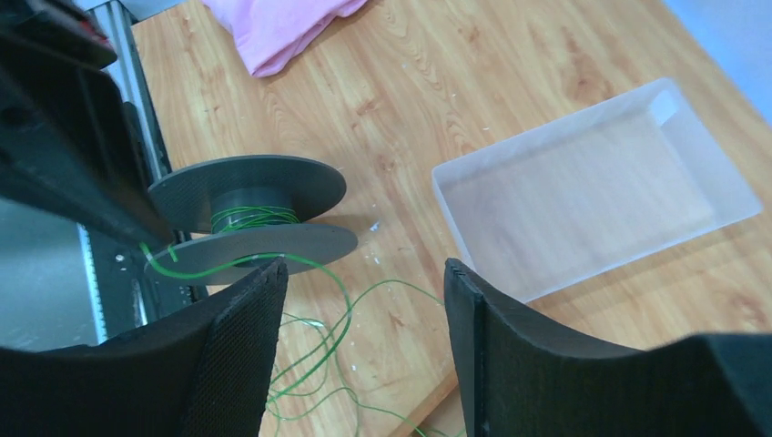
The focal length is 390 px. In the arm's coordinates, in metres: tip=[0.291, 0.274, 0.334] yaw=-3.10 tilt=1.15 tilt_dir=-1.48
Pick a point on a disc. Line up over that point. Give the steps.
Disc: pixel (322, 243)
Spot straight below the gripper: (410, 310)
Offset right in the picture ≈ -0.078 m
Offset up in the picture ≈ 0.058 m
Picture right, in the arm's axes = (cos(yaw), sin(yaw)) = (cos(-3.10), sin(-3.10)) = (-0.999, -0.042)
Picture up, in the arm's axes = (-sin(yaw), cos(yaw)) = (0.042, -0.999)
Move = offset right × picture right + offset up × picture up = -0.078 × (-0.999, -0.042) + 0.058 × (0.042, -0.999) = (0.080, -0.055) m
Goal = tip + move = (0.291, 0.274) + (0.080, -0.055) = (0.371, 0.219) m
Distance to move = √(0.080² + (-0.055)²) = 0.097 m
Lined up before the move (within 0.02 m)? 0.097 ≥ 0.02, so no
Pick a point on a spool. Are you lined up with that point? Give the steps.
Spool: pixel (290, 186)
Spot straight below the gripper: (410, 310)
Offset right in the picture ≈ -0.107 m
Offset up in the picture ≈ 0.113 m
Picture right, in the arm's axes = (cos(yaw), sin(yaw)) = (cos(-3.10), sin(-3.10)) = (-0.999, -0.042)
Picture up, in the arm's axes = (-sin(yaw), cos(yaw)) = (0.042, -0.999)
Move = offset right × picture right + offset up × picture up = -0.107 × (-0.999, -0.042) + 0.113 × (0.042, -0.999) = (0.112, -0.108) m
Goal = tip + move = (0.291, 0.274) + (0.112, -0.108) = (0.403, 0.166) m
Distance to move = √(0.112² + (-0.108)²) = 0.156 m
Lined up (within 0.02 m)? 0.156 ≥ 0.02, so no
